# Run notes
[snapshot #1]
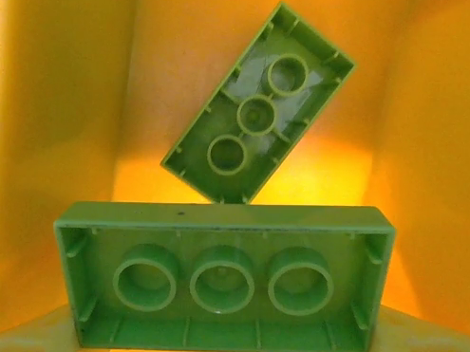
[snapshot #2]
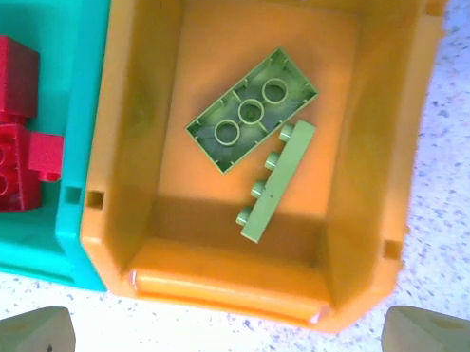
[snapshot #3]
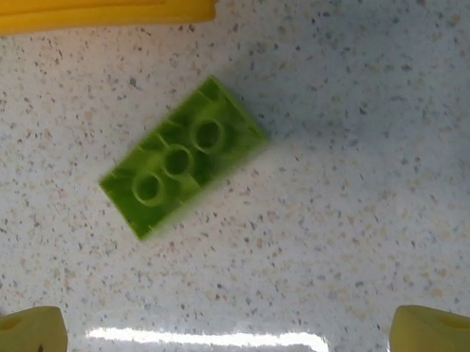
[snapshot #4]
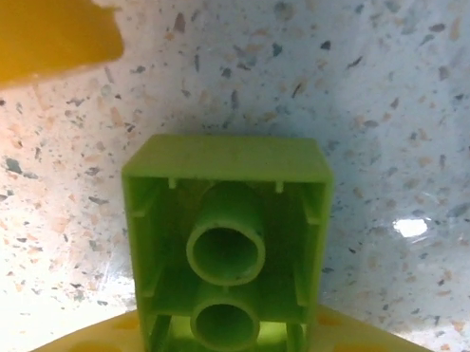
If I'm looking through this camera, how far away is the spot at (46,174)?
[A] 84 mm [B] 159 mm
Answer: [A] 84 mm
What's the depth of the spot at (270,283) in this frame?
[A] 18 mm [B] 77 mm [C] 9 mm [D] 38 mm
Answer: [B] 77 mm
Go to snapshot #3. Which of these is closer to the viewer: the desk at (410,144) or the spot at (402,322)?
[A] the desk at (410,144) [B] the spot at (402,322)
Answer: [B] the spot at (402,322)
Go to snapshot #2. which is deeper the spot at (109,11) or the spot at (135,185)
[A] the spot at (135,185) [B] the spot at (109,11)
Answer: [A] the spot at (135,185)
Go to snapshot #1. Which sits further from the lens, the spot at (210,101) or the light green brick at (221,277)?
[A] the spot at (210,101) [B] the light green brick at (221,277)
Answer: [A] the spot at (210,101)
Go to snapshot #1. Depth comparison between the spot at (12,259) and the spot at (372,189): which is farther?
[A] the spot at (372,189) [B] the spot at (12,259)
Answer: [A] the spot at (372,189)
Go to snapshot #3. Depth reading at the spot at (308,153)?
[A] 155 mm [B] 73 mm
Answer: [A] 155 mm
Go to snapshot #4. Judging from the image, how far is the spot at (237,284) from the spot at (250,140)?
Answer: 27 mm
